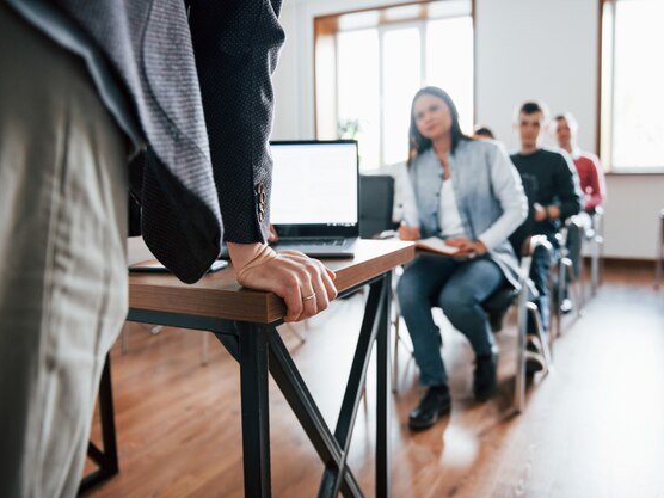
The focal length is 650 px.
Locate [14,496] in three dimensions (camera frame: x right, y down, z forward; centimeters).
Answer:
(-21, 17, 44)

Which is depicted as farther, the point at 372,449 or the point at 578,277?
the point at 578,277

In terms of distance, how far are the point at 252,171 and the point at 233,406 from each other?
6.10ft

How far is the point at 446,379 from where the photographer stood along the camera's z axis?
2479 mm

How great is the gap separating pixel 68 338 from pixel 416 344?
2.20 meters

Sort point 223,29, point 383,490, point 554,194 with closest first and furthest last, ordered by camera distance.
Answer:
point 223,29, point 383,490, point 554,194

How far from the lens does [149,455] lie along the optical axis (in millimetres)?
2067

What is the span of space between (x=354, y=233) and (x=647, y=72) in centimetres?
547

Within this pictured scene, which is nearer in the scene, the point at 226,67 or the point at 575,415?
the point at 226,67

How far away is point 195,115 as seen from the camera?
0.55 metres

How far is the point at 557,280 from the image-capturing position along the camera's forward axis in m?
4.02

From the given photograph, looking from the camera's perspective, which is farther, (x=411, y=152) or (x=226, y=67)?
(x=411, y=152)

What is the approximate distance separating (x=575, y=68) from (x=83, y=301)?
634cm

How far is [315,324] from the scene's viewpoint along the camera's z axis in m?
3.87

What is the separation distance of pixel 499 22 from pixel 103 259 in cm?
651

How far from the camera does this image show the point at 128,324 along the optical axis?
12.3 feet

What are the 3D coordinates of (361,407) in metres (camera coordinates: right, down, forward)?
(0.11, 0.62, 2.52)

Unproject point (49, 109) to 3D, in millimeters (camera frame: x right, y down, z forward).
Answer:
(-184, -91, 423)

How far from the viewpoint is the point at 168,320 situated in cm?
98

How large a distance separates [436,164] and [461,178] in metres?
0.14

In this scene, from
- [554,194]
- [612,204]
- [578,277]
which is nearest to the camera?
[554,194]

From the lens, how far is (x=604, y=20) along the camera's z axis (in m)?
5.94

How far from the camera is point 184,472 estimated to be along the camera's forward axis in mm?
1942
